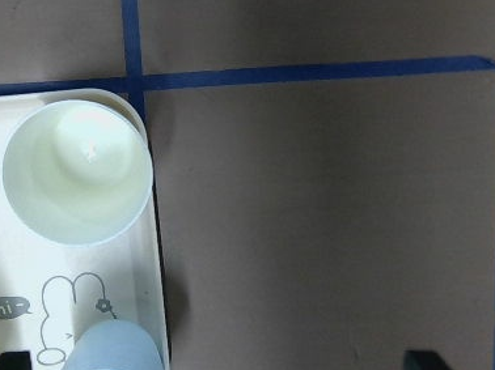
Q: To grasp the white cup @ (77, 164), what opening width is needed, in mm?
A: approx. 82 mm
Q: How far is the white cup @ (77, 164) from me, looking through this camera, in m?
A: approx. 0.358 m
